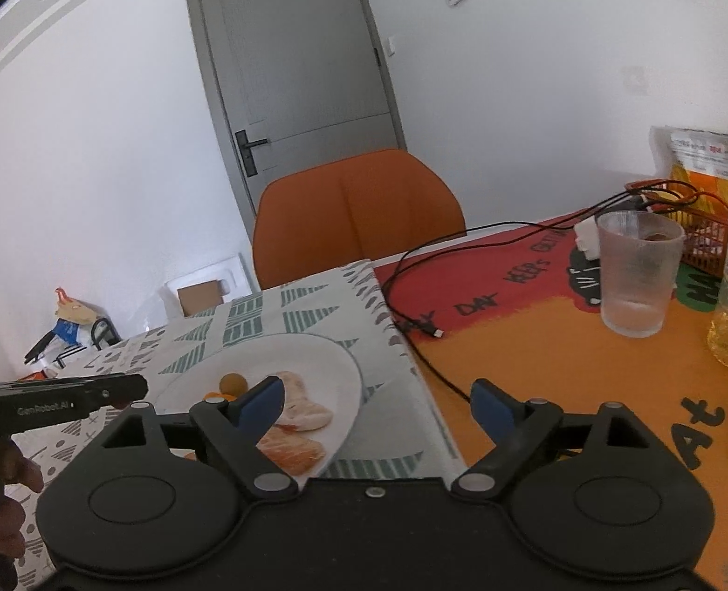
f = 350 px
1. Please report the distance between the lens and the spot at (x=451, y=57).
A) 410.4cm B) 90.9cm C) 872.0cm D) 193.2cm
B
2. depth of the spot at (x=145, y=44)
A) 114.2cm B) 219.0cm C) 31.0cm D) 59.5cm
A
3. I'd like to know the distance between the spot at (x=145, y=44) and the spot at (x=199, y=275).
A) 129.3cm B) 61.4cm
A
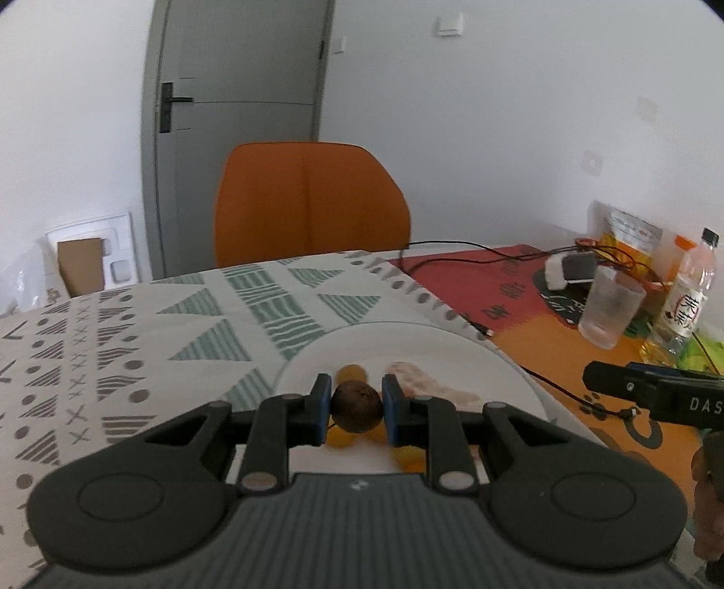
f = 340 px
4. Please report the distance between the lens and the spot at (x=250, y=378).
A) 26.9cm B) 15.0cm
A
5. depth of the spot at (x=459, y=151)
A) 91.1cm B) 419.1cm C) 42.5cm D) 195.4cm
A
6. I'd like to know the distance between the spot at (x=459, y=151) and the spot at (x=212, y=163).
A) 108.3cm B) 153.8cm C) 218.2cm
A
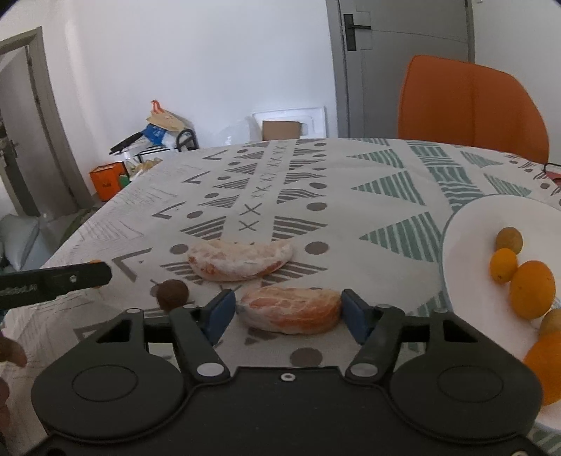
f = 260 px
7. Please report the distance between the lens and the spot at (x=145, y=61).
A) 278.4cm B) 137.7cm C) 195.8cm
B
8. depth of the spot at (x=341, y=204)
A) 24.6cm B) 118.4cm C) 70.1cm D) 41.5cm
A
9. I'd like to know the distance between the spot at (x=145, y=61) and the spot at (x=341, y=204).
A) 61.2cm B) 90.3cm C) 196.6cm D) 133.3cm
C
